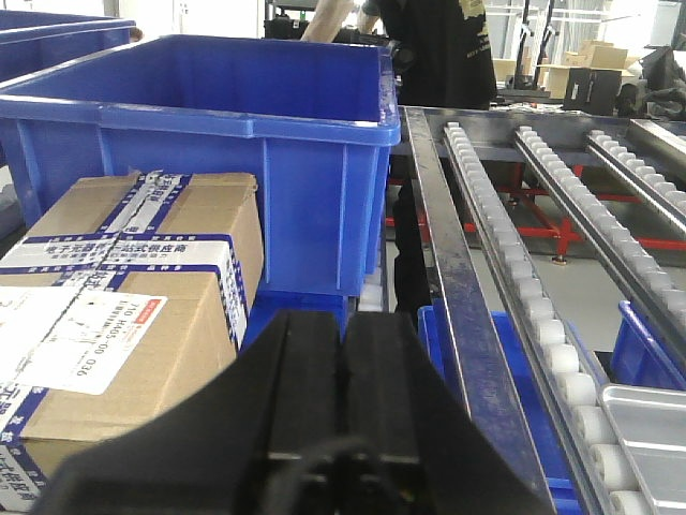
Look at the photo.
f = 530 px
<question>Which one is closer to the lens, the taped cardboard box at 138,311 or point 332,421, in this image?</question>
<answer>In the depth comparison of the taped cardboard box at 138,311 and point 332,421, the closer one is point 332,421.</answer>
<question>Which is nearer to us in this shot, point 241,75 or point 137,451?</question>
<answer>The nearer to the camera, of point 241,75 and point 137,451, is point 137,451.</answer>
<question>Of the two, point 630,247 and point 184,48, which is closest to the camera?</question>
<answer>Out of point 630,247 and point 184,48, closest to the camera is point 630,247.</answer>
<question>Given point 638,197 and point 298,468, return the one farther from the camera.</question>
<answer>Between point 638,197 and point 298,468, the greater distance from the camera belongs to point 638,197.</answer>
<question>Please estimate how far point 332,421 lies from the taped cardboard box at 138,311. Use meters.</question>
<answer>Straight-line distance, point 332,421 to the taped cardboard box at 138,311: 0.257 meters.</answer>
